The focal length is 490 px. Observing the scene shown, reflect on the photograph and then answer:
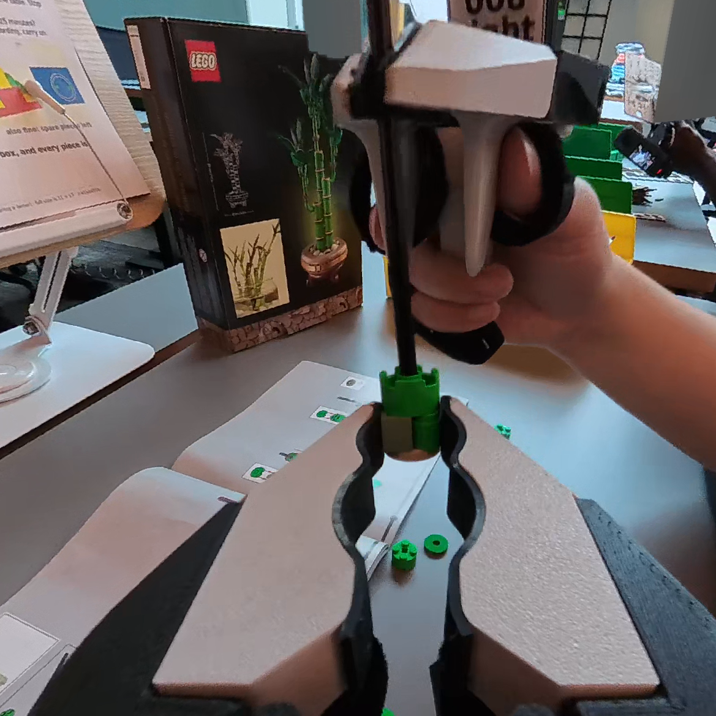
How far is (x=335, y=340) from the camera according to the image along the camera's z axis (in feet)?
1.86

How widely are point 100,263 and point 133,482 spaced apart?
277.3 cm

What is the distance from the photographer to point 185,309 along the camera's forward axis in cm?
63.4

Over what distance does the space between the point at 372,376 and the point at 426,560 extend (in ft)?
0.76

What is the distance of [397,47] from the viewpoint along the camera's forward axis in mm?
112

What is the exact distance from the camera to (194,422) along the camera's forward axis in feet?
1.40

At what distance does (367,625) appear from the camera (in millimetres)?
74

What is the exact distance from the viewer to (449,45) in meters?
0.12

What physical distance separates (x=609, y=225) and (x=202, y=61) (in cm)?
50.9

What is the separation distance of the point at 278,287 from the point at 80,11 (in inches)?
9.74

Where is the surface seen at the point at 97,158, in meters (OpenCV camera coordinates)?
(-0.201, -0.149, 0.455)

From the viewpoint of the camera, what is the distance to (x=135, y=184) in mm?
478

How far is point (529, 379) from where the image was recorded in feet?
1.61

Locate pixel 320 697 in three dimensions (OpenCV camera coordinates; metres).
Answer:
(-0.006, 0.049, 0.065)

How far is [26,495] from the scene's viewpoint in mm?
355

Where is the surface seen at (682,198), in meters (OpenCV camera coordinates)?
(0.803, -0.382, 1.218)
